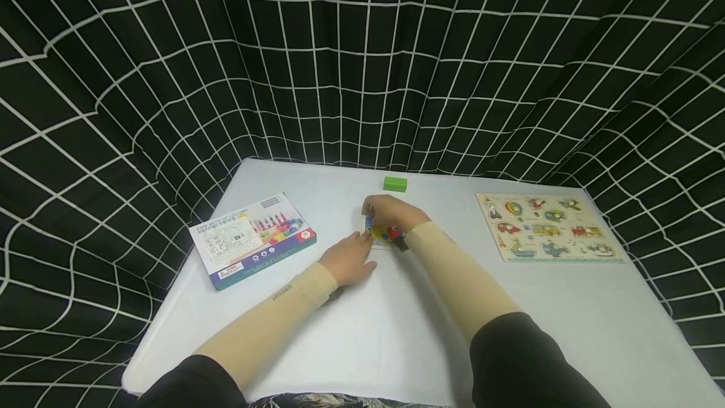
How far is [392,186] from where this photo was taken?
719 millimetres

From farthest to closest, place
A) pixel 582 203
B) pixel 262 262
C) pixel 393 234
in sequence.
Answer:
pixel 582 203
pixel 393 234
pixel 262 262

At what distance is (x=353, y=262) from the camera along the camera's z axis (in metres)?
0.511

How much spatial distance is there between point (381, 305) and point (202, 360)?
306mm

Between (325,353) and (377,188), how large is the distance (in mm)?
439

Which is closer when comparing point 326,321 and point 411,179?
point 326,321

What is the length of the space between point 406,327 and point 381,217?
0.774ft

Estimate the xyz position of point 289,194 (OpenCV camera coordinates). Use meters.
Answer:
(-0.174, -0.028, 0.699)

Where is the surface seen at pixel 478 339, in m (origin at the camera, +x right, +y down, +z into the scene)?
(0.159, 0.195, 0.350)

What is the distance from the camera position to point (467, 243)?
25.11 inches

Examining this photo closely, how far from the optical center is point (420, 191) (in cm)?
74.6

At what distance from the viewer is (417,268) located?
57.2 centimetres

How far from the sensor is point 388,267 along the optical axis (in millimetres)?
580

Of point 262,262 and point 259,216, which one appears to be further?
point 259,216

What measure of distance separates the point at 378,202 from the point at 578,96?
50.7 centimetres

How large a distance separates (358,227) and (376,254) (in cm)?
8.8

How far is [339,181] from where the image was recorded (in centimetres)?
72.6

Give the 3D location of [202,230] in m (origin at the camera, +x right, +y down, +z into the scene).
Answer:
(-0.332, 0.064, 0.579)

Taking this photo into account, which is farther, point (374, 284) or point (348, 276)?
point (374, 284)

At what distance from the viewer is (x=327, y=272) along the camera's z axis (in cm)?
46.4

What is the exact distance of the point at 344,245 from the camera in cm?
52.6

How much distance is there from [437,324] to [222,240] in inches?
18.54

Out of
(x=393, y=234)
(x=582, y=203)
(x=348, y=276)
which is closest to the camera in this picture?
(x=348, y=276)
